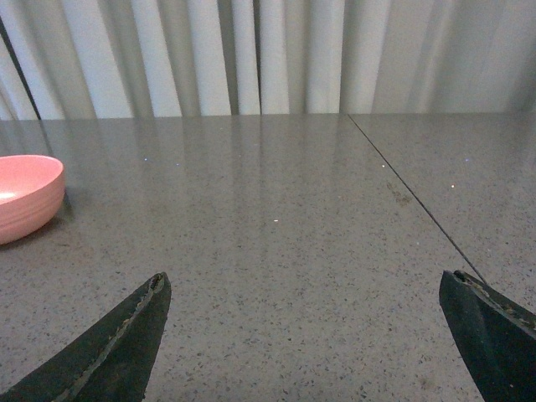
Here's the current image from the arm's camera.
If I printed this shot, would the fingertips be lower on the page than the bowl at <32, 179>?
Yes.

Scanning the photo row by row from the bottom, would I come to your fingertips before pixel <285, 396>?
No.

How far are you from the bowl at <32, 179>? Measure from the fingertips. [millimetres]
About 397 mm.

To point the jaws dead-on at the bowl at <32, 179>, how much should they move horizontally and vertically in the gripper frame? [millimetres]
Left: 280 mm and down: 95 mm.

